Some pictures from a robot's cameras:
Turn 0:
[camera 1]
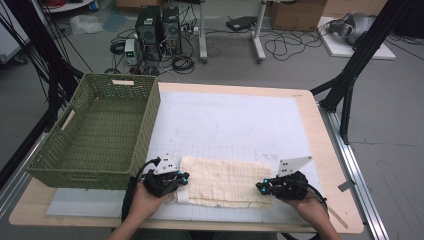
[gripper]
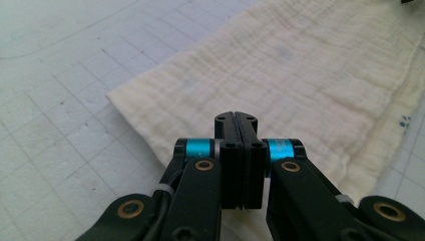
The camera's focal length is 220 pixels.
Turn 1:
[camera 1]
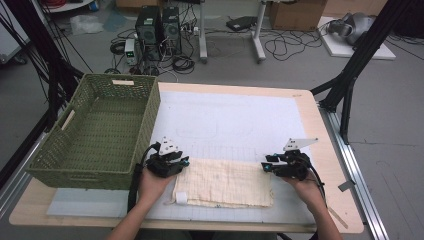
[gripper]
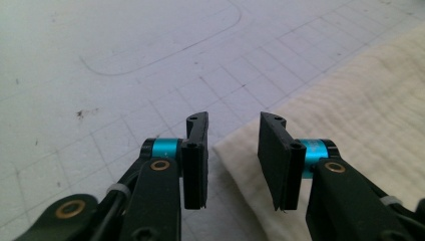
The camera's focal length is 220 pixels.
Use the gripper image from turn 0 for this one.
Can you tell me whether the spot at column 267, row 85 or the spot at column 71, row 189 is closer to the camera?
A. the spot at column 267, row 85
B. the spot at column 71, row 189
B
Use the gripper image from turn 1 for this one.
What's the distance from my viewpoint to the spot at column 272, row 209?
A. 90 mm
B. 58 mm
A
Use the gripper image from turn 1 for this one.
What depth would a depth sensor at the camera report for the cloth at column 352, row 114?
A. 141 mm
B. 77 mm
A
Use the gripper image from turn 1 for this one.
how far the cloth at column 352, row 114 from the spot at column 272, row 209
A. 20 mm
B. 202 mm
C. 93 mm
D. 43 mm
C
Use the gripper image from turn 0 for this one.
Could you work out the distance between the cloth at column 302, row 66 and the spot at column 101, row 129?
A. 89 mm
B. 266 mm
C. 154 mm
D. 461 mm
C
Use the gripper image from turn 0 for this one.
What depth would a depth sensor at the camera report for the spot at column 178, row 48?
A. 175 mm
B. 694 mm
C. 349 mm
A
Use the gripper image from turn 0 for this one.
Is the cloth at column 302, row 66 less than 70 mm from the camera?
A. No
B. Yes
A
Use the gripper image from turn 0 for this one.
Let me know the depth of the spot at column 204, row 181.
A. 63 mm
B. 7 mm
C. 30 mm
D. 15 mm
A
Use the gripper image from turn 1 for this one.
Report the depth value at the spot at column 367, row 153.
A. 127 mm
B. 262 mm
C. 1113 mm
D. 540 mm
A
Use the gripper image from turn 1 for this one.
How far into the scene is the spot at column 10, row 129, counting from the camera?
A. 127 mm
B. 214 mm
A
